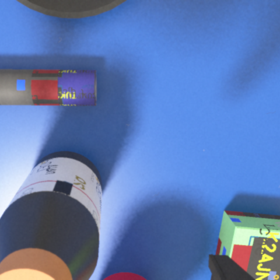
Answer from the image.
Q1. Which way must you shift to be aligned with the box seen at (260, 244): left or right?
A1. The box seen at (260, 244)? right.

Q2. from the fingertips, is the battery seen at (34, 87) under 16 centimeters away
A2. Yes

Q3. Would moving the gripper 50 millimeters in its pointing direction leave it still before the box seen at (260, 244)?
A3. Yes

